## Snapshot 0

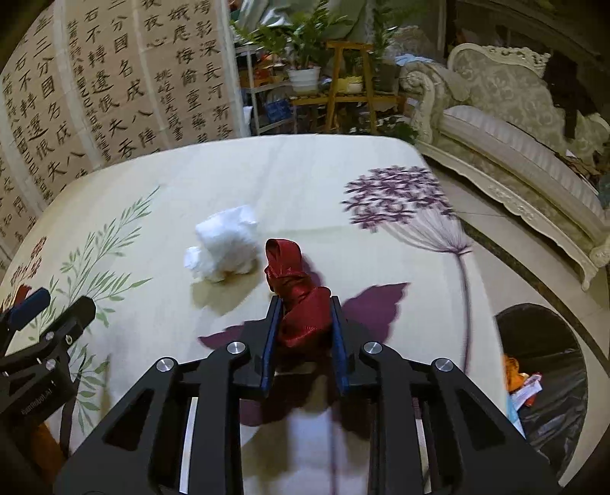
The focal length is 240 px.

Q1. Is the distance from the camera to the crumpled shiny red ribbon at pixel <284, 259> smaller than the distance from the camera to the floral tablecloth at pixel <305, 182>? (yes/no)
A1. yes

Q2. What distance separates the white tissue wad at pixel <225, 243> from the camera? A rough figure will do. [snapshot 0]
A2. about 0.14 metres

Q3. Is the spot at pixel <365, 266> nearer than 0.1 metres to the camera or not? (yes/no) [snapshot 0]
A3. no

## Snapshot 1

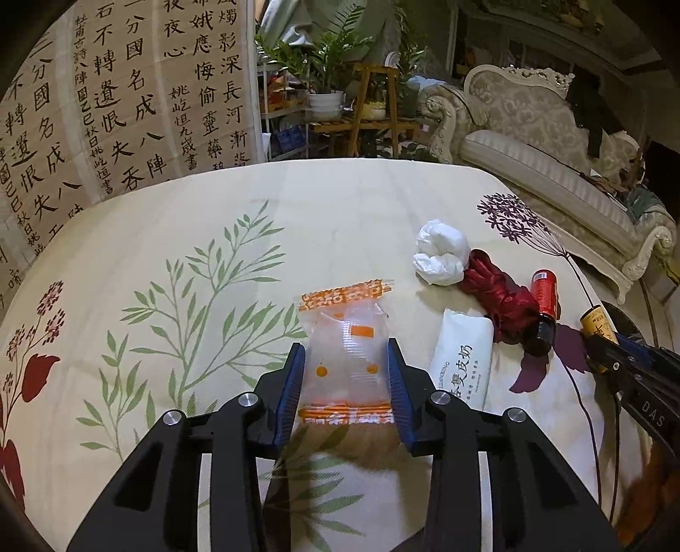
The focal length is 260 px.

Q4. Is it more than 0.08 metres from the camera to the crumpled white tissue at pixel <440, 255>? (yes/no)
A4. yes

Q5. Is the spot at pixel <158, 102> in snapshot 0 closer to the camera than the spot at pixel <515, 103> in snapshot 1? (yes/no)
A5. yes

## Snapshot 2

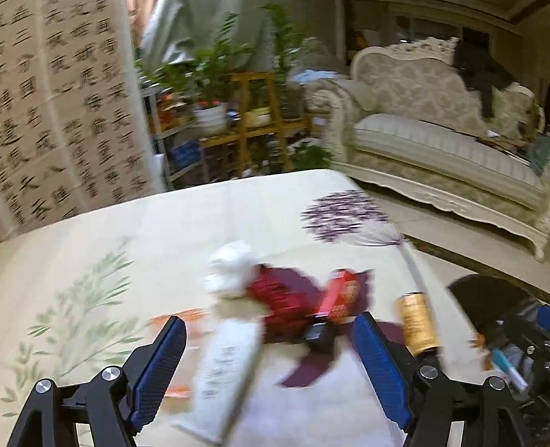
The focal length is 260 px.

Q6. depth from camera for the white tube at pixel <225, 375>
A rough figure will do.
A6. about 0.15 metres

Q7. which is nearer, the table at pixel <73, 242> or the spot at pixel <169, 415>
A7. the spot at pixel <169, 415>

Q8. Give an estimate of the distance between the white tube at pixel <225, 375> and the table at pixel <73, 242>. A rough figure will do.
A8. about 0.32 metres

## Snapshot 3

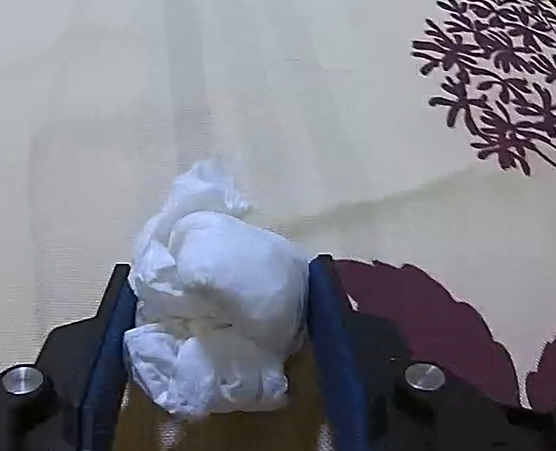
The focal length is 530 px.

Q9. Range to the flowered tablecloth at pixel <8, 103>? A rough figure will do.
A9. about 0.16 metres

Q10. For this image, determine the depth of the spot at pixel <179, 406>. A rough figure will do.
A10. about 0.10 metres

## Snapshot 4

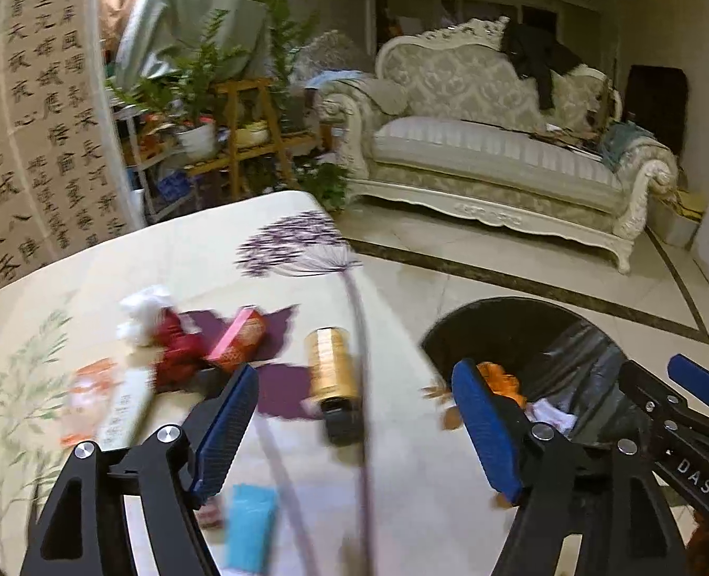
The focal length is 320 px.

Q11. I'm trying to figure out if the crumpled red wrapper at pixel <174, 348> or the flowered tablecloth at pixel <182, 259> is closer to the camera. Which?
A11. the crumpled red wrapper

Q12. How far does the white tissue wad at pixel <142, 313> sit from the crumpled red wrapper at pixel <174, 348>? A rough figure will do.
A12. about 0.05 metres

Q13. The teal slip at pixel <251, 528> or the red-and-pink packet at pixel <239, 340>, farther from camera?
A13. the red-and-pink packet

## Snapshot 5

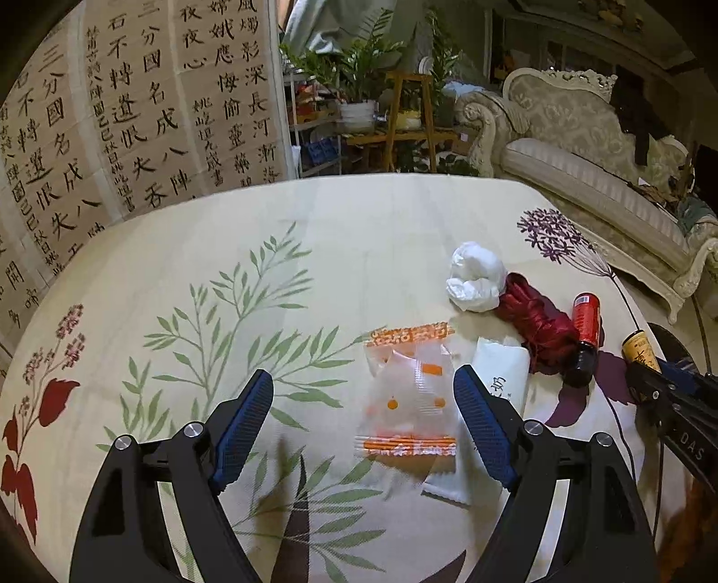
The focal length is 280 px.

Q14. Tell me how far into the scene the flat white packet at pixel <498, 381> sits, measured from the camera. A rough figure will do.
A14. about 0.13 metres

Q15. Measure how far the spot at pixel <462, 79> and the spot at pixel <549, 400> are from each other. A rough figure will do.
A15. about 3.57 metres

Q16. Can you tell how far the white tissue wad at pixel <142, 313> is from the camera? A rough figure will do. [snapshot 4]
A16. about 0.20 metres

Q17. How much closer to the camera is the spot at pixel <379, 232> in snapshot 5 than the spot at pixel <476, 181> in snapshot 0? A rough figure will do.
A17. 0.87 metres

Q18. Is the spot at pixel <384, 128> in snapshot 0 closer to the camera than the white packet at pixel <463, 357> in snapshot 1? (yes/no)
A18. no

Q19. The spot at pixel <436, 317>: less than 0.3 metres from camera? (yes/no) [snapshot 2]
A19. yes

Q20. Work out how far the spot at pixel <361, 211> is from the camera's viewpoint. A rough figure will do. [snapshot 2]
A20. about 0.32 metres

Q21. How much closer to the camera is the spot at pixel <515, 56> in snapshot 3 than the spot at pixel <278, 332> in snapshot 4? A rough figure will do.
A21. 0.03 metres

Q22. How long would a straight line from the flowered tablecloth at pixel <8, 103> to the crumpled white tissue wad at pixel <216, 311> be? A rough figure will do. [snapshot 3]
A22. about 0.11 metres

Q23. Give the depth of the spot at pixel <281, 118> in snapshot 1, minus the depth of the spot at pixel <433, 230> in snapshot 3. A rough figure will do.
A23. 0.95 metres

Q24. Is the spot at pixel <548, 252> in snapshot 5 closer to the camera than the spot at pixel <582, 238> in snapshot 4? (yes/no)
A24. yes

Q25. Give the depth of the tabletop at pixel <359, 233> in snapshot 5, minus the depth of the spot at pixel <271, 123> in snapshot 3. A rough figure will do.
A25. 0.07 metres

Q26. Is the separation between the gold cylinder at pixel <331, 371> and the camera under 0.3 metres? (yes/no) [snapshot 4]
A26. yes

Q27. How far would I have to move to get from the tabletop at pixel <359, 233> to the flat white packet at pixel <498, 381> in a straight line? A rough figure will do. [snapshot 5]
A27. about 0.17 metres

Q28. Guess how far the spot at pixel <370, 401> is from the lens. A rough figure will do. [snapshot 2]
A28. about 0.14 metres

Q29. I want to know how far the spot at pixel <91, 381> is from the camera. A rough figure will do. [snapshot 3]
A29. about 0.08 metres

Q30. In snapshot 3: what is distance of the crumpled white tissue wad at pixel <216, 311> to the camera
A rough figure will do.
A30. about 0.10 metres

